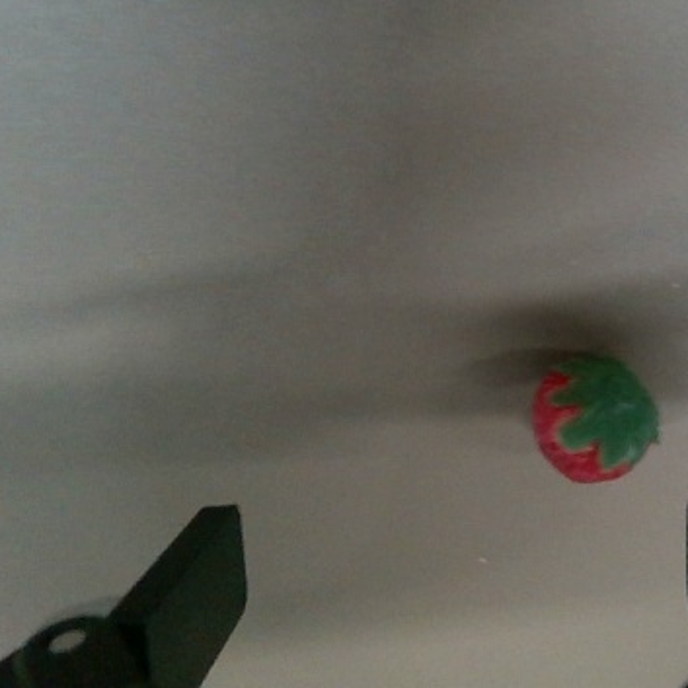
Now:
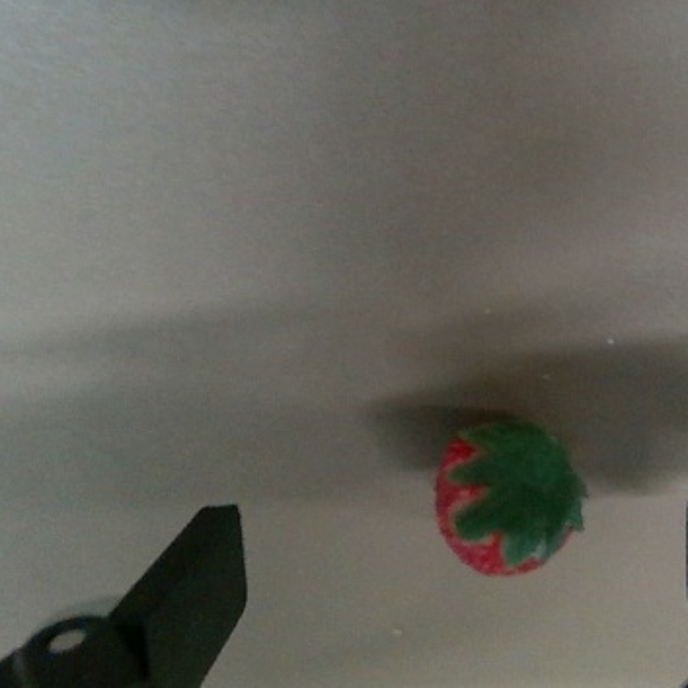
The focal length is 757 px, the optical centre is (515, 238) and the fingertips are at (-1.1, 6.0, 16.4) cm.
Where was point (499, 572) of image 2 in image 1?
[594, 477]
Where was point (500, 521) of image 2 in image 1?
[597, 433]
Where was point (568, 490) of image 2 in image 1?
[648, 406]
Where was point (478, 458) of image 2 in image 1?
[574, 384]
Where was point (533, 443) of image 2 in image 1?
[616, 371]
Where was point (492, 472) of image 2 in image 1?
[587, 395]
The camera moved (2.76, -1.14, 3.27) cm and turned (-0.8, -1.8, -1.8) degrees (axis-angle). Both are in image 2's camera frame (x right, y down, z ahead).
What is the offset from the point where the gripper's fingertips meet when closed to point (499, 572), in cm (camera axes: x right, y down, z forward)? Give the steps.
In image 1: (594, 477)
Lens distortion: small
Without the rotation = (594, 477) rotated by (0.8, 1.8, 1.8) degrees = (610, 469)
Shift in x = 610 − 499 = 111 px
Pixels from centre = 610 − 515 = 95 px
Depth = (focal length × move right − pixels from centre × move ahead) / shift = (757 × 2.76 − 95 × 3.27) / 111 = (2089.32 − 310.65) / 111 = 1778.67 / 111 = 16.0 cm
Right of the camera = (x − centre x) × depth / focal length = (499 − 515) × 16.0 / 757 = -0.3 cm
Down from the camera = (y − centre y) × depth / focal length = (572 − 238) × 16.0 / 757 = 7.1 cm
From the fingertips = (right, down, depth) − fingertips = (-0.3, 7.1, 16.0) − (-1.1, 6.0, 16.4) = (0.8, 1.1, -0.4) cm
Is that point where the fingertips would close? maybe
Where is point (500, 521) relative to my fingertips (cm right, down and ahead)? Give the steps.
In image 1: (597, 433)
Lens distortion: small
Without the rotation = (597, 433) rotated by (0.8, 1.8, 1.8) degrees = (615, 425)
Shift in x = 615 − 500 = 115 px
Pixels from centre = 615 − 515 = 100 px
Depth = (focal length × move right − pixels from centre × move ahead) / shift = (757 × 2.76 − 100 × 3.27) / 115 = (2089.32 − 327) / 115 = 1762.32 / 115 = 15.3 cm
Right of the camera = (x − centre x) × depth / focal length = (500 − 515) × 15.3 / 757 = -0.3 cm
Down from the camera = (y − centre y) × depth / focal length = (521 − 238) × 15.3 / 757 = 5.7 cm
From the fingertips = (right, down, depth) − fingertips = (-0.3, 5.7, 15.3) − (-1.1, 6.0, 16.4) = (0.8, -0.3, -1.1) cm
Is that point where the fingertips would close? yes
